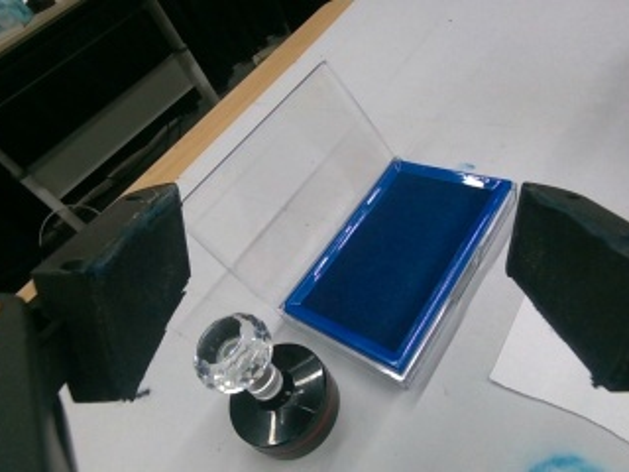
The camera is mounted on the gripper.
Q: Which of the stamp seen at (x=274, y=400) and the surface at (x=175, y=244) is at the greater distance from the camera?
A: the stamp seen at (x=274, y=400)
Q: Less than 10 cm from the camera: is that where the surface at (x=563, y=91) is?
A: no
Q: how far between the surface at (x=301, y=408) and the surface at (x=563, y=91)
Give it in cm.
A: approx. 28.5 cm
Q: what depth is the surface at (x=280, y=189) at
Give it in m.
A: approx. 0.267 m
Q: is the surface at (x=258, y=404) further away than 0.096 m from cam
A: yes
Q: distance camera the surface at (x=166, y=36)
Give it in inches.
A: approx. 65.9 in
